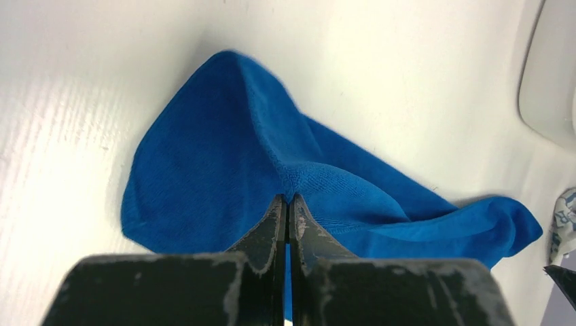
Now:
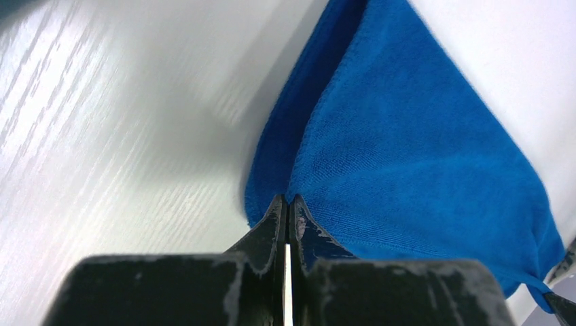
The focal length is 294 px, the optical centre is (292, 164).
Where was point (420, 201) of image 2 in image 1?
hidden
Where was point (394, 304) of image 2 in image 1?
on the gripper
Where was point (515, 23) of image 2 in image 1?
[340, 88]
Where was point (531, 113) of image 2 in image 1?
[408, 140]
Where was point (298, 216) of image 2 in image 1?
on the gripper
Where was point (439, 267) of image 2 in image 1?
on the gripper
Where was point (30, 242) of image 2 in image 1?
out of view
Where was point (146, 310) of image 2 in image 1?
on the gripper
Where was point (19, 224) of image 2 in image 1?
out of view
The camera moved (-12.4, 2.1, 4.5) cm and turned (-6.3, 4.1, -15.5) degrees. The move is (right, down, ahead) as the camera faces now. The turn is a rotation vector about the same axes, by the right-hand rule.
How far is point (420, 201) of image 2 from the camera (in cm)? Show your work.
Same point in image 1: hidden, so can't triangulate
Estimated depth ~ 25.6 cm
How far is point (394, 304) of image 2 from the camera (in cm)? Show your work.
Same point in image 1: it moves with the camera, so can't triangulate
Estimated depth ~ 3.0 cm
